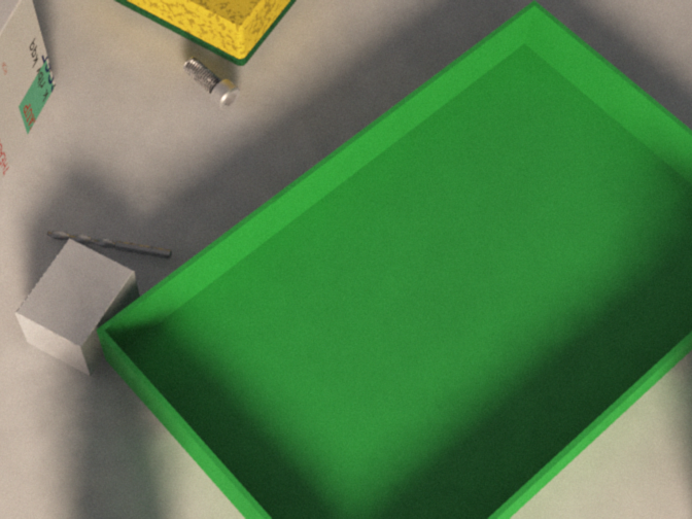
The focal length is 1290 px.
So how far away from us is the spot at pixel (412,128) in this picture?
[a] 298 millimetres
[b] 458 millimetres
[c] 193 millimetres
[d] 704 millimetres
Answer: [d] 704 millimetres
In this picture, how far from the camera is the spot at pixel (250,417)?
[a] 624 millimetres
[b] 1258 millimetres
Answer: [a] 624 millimetres
What distance separates the bolt @ (212,83) from the camera?
[a] 440 millimetres
[b] 703 millimetres
[c] 1798 millimetres
[d] 1125 millimetres
Answer: [b] 703 millimetres
